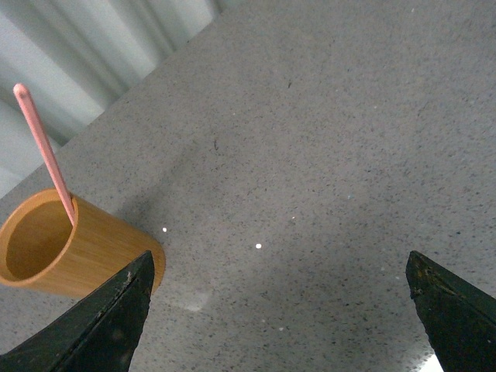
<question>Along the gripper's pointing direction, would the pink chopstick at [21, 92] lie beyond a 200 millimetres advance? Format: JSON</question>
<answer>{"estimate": false}</answer>
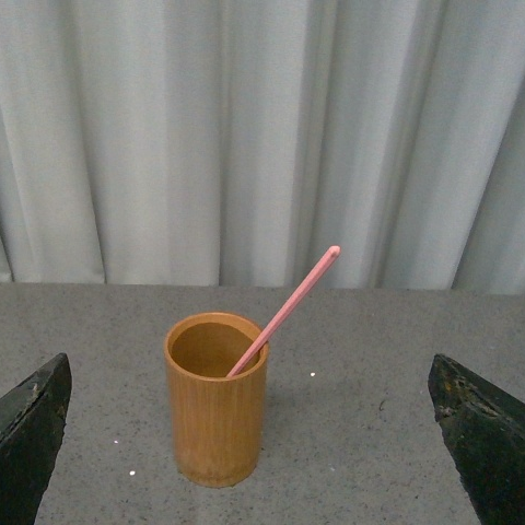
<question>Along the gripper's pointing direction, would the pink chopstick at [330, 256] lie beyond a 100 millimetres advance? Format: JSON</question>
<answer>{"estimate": true}</answer>
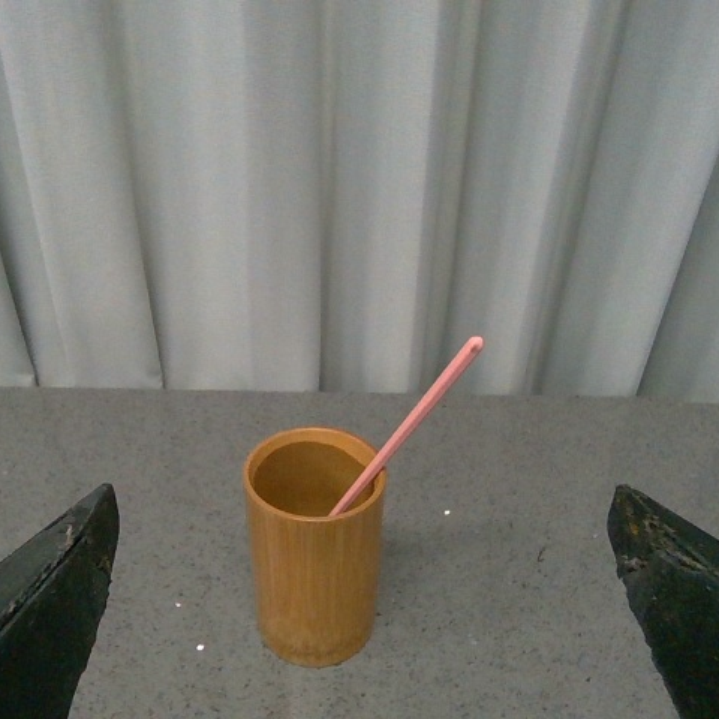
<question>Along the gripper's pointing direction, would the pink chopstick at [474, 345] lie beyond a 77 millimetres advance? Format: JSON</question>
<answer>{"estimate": true}</answer>
